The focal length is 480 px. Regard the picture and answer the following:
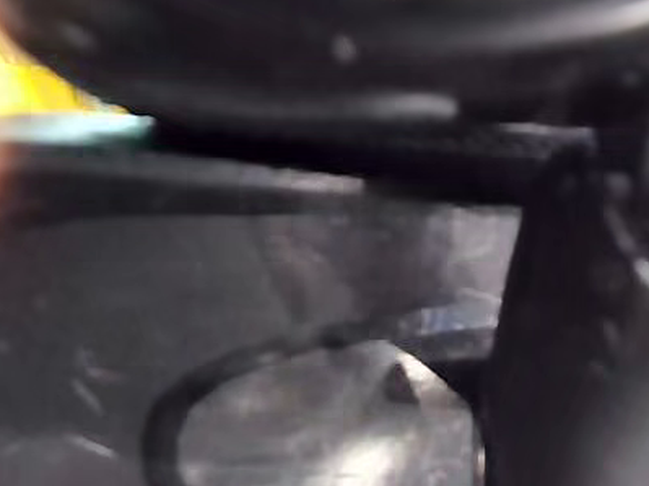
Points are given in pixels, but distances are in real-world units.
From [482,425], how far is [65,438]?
0.076 metres

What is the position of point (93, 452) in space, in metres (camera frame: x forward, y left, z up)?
(0.100, 0.042, -0.040)

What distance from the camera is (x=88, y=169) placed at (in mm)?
79

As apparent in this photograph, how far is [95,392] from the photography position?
96mm

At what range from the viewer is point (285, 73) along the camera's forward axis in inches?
2.16

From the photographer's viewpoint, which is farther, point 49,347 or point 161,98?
point 49,347

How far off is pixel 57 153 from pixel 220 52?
0.119 feet

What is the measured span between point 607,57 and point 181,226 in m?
0.065

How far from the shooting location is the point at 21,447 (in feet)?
0.325

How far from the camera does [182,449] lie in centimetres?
10.2

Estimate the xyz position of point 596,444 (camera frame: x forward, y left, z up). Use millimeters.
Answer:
(55, -34, -25)

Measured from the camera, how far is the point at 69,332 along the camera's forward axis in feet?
0.299

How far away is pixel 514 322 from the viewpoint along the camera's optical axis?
2.56 inches

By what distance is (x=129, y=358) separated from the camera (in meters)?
0.093

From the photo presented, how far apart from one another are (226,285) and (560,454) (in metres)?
0.059

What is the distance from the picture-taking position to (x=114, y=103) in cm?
6.6

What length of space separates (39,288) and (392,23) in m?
0.071

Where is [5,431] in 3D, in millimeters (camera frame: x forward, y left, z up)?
(98, 56, -34)

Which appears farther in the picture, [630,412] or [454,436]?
[454,436]

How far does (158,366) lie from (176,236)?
26mm
